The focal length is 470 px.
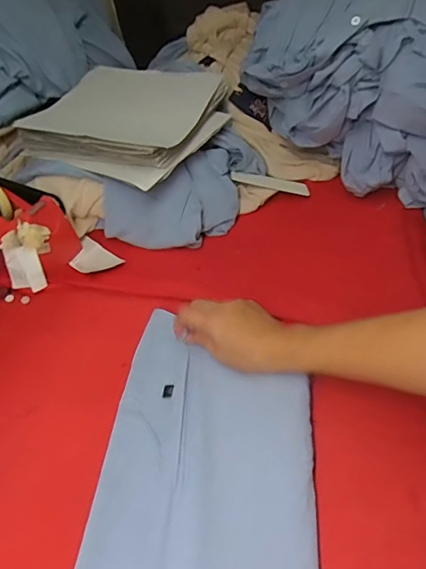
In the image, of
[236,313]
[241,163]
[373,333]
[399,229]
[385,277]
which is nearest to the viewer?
[373,333]

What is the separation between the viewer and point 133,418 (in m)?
0.473

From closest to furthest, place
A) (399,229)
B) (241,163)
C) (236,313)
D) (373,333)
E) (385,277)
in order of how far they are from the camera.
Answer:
(373,333), (236,313), (385,277), (399,229), (241,163)

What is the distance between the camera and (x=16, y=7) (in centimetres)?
80.0

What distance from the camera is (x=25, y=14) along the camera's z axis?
81.1 cm

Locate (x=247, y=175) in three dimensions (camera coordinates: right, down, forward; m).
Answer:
(0.054, -0.168, 0.727)

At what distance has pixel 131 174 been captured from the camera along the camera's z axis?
24.46 inches

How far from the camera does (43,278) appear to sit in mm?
613

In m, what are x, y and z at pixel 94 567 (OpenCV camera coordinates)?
(-0.097, 0.232, 0.377)

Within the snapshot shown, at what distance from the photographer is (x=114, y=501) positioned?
0.417 meters

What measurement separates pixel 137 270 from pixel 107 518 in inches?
12.36

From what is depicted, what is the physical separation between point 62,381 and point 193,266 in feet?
0.716

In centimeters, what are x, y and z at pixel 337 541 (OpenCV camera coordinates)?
(10.4, 21.5, 38.5)

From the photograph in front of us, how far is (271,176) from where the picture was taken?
2.433ft

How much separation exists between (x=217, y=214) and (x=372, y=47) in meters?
0.286

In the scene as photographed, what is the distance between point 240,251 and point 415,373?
1.008 feet

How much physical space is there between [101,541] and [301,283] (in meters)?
0.347

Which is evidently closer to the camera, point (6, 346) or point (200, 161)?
point (6, 346)

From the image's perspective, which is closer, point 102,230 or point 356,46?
point 356,46

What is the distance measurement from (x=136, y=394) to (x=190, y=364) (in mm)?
66

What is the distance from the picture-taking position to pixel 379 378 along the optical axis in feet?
1.344

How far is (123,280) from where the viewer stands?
0.614 m

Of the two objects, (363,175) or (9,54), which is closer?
(363,175)
